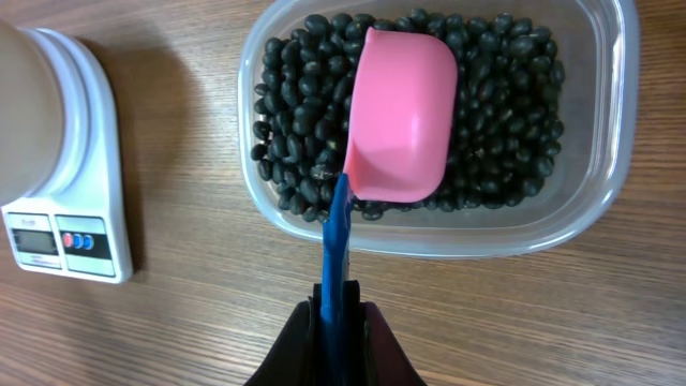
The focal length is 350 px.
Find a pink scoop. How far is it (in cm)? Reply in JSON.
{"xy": [405, 79], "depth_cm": 12.9}
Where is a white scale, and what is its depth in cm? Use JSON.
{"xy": [65, 224], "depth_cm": 30.9}
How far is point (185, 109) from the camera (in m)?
0.274
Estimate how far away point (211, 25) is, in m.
0.258
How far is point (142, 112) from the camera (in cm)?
29.1
